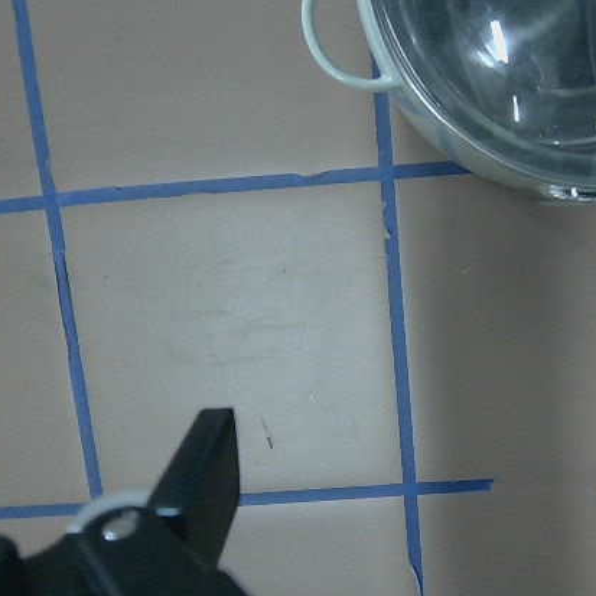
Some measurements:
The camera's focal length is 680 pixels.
Say the move that gets the fingers lined up with the pot near (582, 58). 0.10 m to the right, then 0.11 m up.
Measured only along the gripper's pointing direction, how far away from the fingertips is the pot near (582, 58)? ~0.28 m.
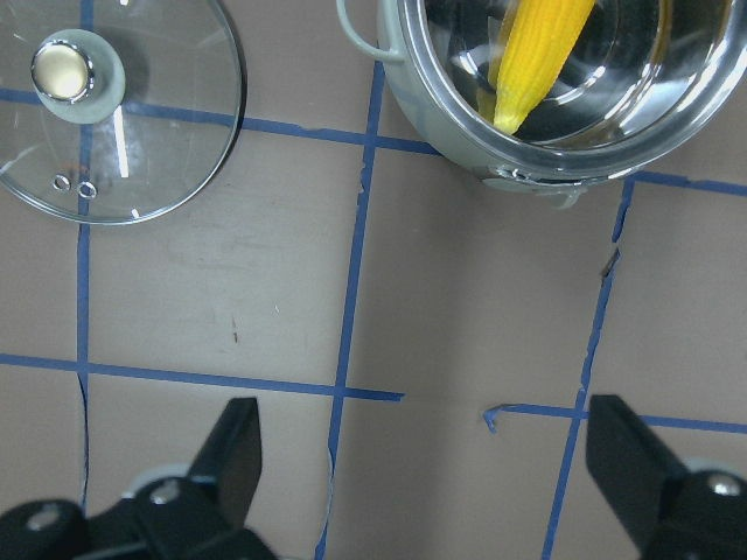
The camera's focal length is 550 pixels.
Say the move that gets the fingers lined up with the pot near (651, 67). 0.18 m to the right, then 0.14 m up.
Measured only along the gripper's pointing direction, how far away from the fingertips is the pot near (651, 67)? ~0.27 m.
